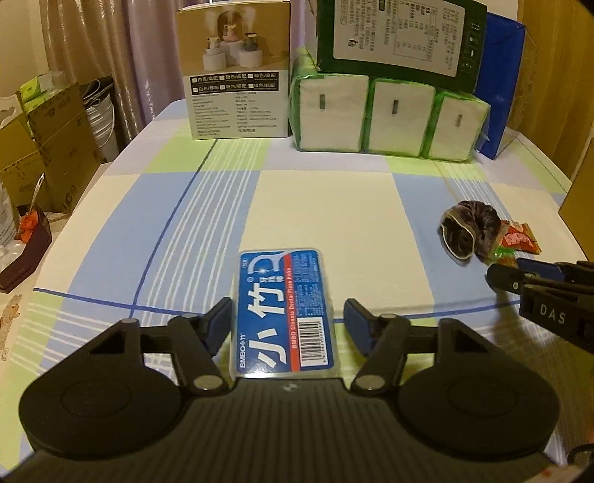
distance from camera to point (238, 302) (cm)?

about 14.7 centimetres

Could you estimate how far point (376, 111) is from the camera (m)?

about 0.283 metres

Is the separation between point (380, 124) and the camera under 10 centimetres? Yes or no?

no

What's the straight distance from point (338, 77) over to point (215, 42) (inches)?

about 5.8 inches

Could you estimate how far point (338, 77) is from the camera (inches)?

about 10.1 inches

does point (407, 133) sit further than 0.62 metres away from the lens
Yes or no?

no

